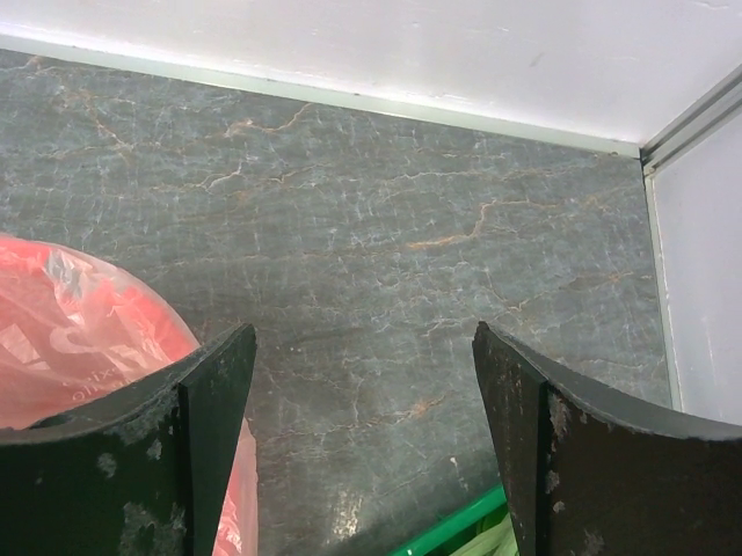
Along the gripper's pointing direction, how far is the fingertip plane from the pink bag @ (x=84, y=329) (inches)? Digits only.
1.8

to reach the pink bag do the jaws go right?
no

